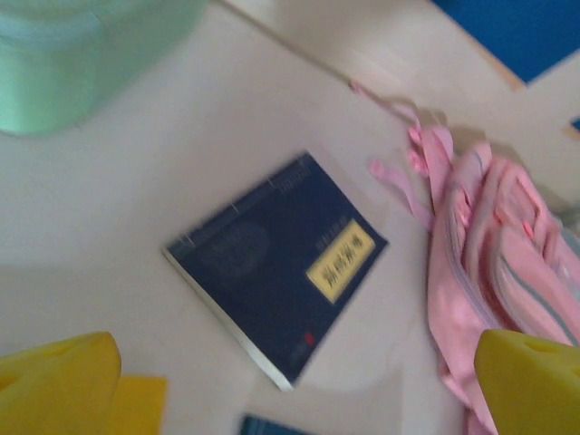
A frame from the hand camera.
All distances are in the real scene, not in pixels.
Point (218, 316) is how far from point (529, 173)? roughly 0.694 metres
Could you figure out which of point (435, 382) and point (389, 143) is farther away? point (389, 143)
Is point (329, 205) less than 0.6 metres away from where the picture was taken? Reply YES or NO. YES
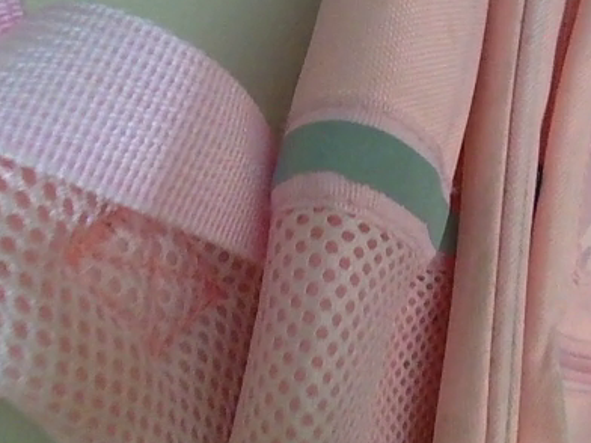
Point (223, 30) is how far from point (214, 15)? roughly 0.004 metres
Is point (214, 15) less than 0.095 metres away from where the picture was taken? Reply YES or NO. NO
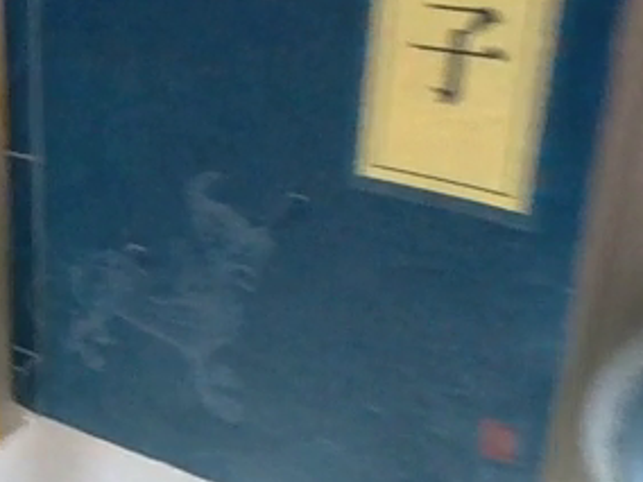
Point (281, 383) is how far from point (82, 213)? roughly 0.057 metres
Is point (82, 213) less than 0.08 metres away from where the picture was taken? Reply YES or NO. NO
